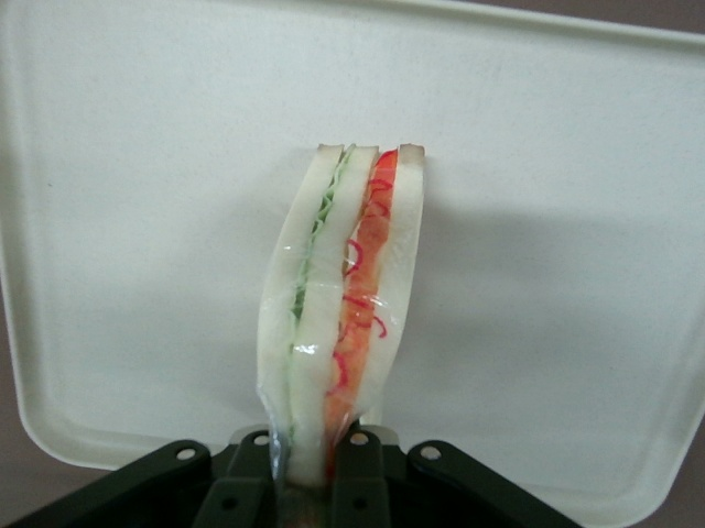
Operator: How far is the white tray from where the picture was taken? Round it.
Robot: Roughly 21 cm from the viewpoint.
